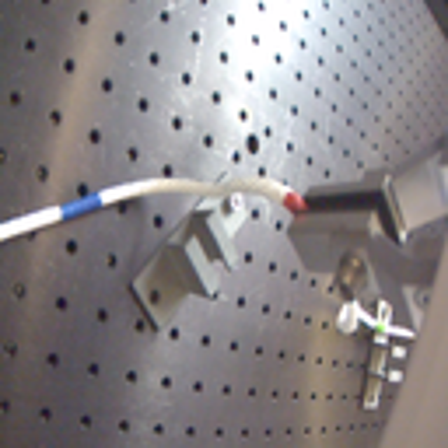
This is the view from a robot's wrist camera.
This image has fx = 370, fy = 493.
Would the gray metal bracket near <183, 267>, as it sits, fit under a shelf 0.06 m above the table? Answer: yes
